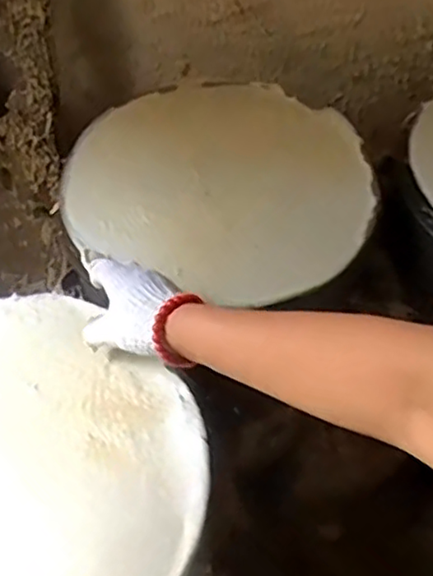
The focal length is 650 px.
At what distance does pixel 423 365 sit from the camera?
36.9cm

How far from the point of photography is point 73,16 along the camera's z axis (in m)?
1.065

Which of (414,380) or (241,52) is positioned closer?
(414,380)

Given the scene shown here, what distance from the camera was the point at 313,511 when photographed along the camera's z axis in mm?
1395

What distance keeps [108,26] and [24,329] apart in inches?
24.76

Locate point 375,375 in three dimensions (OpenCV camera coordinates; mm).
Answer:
(95, 52, 388)

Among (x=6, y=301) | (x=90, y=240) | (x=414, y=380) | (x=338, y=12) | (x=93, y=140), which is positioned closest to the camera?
(x=414, y=380)

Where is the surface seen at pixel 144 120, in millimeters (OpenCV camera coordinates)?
(-93, -216, 850)

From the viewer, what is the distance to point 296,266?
72.2 cm

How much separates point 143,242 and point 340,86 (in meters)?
0.549

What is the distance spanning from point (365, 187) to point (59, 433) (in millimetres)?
457

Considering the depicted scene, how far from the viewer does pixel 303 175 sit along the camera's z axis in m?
0.775

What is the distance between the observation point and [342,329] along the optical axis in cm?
41.5

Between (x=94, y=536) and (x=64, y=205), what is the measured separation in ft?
1.302

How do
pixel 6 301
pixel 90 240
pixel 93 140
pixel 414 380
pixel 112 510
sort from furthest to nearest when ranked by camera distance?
pixel 93 140, pixel 90 240, pixel 6 301, pixel 112 510, pixel 414 380

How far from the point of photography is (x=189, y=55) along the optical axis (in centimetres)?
109.6

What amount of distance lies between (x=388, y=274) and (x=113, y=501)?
504 millimetres

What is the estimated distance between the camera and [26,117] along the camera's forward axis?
104.9 centimetres

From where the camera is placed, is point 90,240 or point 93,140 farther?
point 93,140

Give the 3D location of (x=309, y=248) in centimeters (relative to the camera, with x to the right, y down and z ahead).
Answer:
(10.4, -4.4, 73.3)

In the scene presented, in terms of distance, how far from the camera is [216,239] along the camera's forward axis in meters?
0.726

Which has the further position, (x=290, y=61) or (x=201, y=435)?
(x=290, y=61)

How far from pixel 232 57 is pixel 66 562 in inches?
33.43
